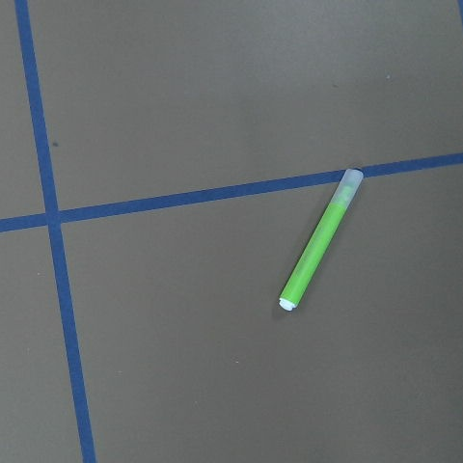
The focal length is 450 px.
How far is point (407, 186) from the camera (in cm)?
40.6
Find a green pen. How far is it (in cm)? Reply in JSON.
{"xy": [317, 245], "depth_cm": 37.9}
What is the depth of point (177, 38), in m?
0.387
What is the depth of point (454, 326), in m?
0.404
